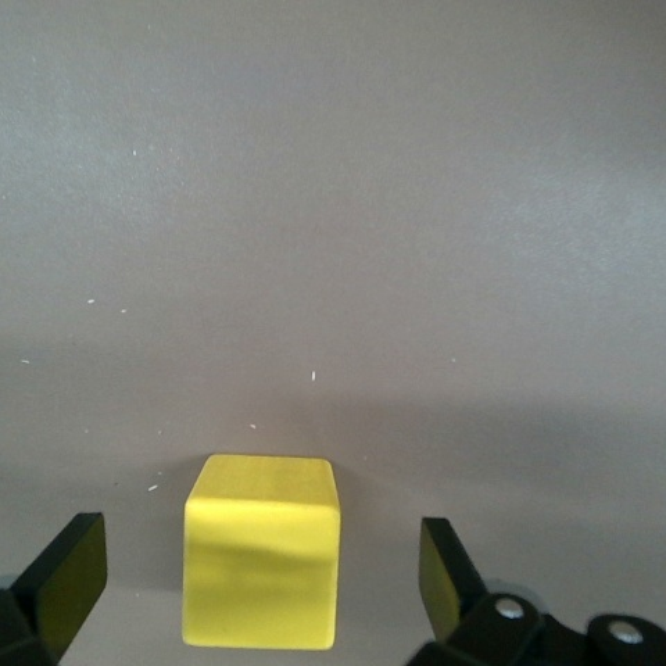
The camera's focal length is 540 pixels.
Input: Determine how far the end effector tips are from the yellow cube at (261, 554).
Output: about 0.8 cm
